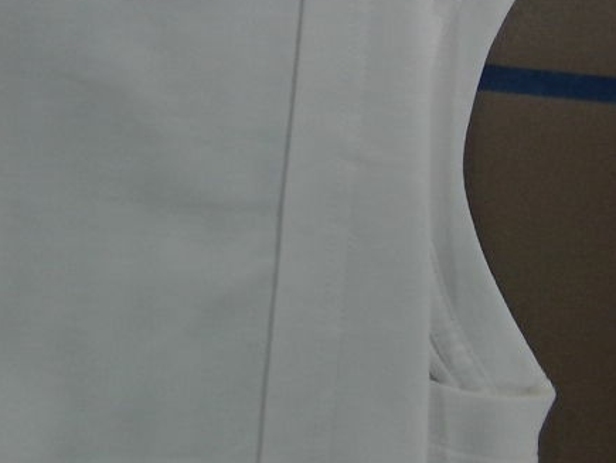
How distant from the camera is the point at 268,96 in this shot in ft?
0.75

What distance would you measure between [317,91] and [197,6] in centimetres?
5.4

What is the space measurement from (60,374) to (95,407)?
16 millimetres

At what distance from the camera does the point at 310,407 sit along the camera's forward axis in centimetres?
22.0

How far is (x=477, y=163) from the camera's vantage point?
0.772 feet

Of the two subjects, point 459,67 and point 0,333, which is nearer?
point 0,333

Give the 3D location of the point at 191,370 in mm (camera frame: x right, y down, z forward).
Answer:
(-39, 46, 220)

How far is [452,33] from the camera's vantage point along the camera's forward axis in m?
0.24

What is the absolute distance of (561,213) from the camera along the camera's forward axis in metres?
0.23

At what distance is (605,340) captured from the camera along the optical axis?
232mm

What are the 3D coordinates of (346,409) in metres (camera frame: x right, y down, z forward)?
(0.012, 0.059, 0.221)

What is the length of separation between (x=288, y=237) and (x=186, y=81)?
0.216ft

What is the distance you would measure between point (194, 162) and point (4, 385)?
0.10 metres

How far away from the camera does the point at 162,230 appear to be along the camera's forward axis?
0.729 ft

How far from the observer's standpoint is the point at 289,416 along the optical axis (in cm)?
22.0

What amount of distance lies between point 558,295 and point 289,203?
0.322ft

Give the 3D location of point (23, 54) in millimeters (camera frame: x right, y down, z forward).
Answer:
(-101, -63, 224)

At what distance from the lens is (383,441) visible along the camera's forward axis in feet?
0.72

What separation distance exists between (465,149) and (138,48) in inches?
4.80
